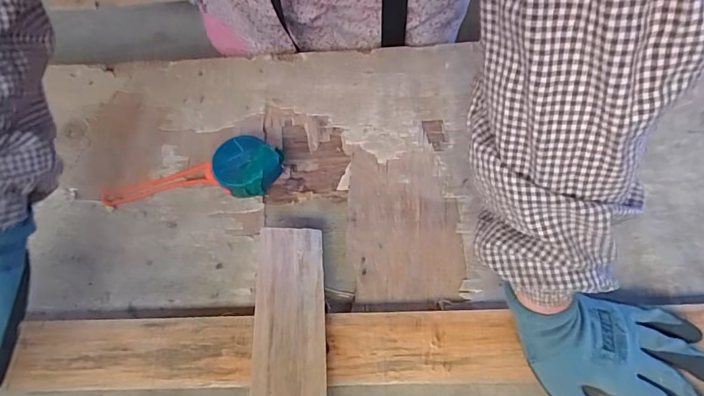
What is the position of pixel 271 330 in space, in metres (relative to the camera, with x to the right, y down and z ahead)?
(-0.068, 0.113, 0.388)

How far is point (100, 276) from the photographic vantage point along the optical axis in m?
0.462

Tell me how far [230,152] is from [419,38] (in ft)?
0.957

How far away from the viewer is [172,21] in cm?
143.9

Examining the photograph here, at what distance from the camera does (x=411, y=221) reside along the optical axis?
0.464 m

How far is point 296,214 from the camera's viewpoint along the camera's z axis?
0.479m

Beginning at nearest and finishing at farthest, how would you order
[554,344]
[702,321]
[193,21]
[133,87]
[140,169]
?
[554,344] < [702,321] < [140,169] < [133,87] < [193,21]

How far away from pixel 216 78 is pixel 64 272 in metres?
0.277

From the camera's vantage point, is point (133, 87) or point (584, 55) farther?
point (133, 87)

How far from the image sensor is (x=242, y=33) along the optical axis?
2.047ft

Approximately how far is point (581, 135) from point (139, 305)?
41.3 centimetres

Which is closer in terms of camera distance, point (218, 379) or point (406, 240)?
point (218, 379)

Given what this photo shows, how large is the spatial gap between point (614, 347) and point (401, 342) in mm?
168

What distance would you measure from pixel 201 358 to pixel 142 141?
0.266 metres

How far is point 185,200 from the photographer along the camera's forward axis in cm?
49.4

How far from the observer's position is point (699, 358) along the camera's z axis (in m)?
0.372

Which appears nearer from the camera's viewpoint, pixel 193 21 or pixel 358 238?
pixel 358 238

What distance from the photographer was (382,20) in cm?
56.0

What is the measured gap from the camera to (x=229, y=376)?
398 mm

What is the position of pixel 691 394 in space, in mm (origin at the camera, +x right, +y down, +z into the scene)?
(269, 155, 362)

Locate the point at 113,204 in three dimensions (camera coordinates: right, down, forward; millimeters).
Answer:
(-259, 7, 496)

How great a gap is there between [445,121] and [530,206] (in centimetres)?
25.1

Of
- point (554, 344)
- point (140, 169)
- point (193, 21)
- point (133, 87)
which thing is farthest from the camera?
point (193, 21)
